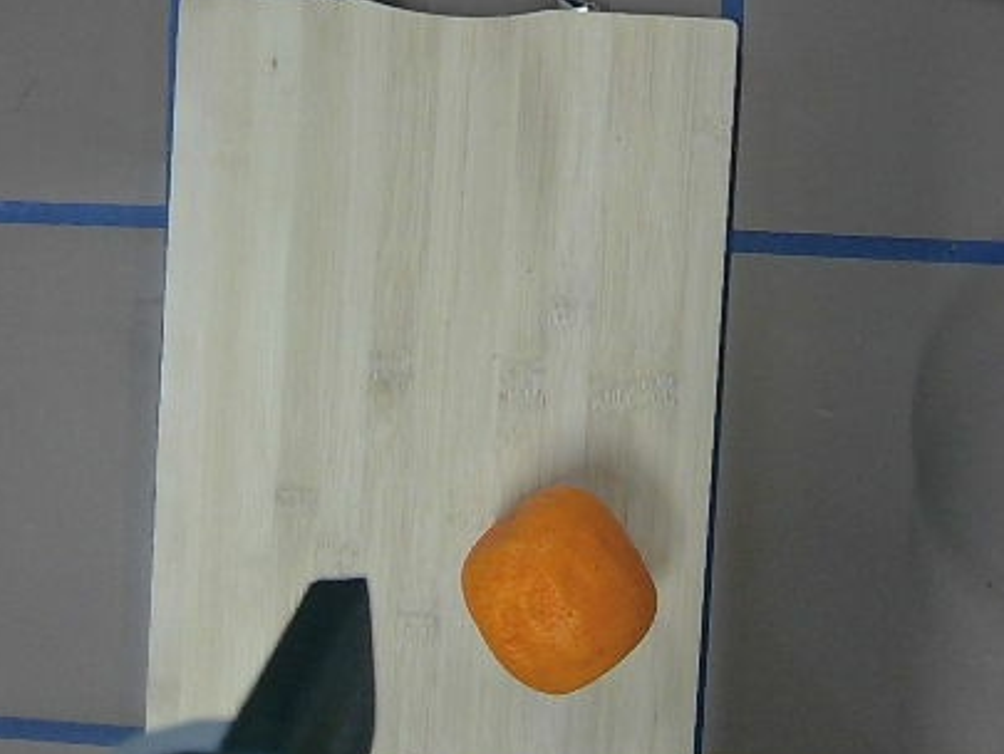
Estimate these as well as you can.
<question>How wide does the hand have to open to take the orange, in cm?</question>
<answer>6.6 centimeters</answer>
